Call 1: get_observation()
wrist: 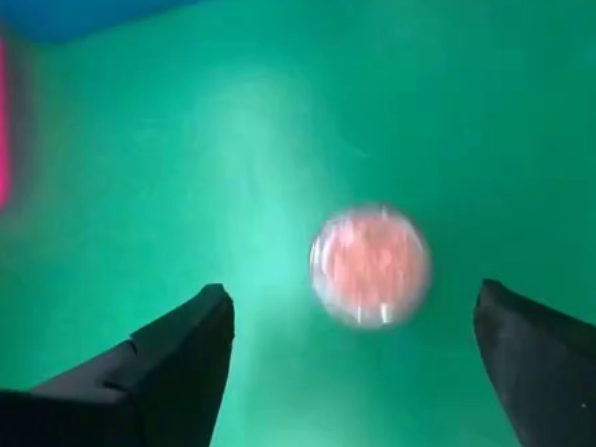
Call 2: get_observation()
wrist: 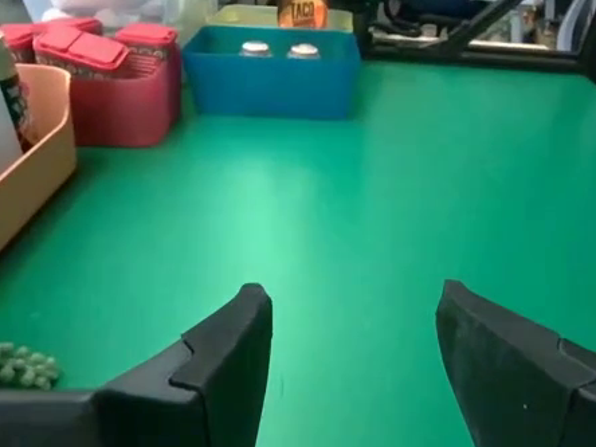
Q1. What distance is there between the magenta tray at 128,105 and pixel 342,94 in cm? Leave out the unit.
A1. 24.2

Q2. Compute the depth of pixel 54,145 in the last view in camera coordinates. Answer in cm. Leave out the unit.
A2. 35.8

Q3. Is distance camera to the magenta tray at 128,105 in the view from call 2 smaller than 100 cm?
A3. Yes

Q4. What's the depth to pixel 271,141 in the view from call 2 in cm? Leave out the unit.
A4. 49.7

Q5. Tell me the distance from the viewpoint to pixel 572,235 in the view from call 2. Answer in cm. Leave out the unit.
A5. 37.9

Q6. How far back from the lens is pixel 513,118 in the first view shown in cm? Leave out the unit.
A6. 18.5

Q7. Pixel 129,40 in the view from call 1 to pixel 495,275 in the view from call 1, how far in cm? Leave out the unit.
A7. 20.8

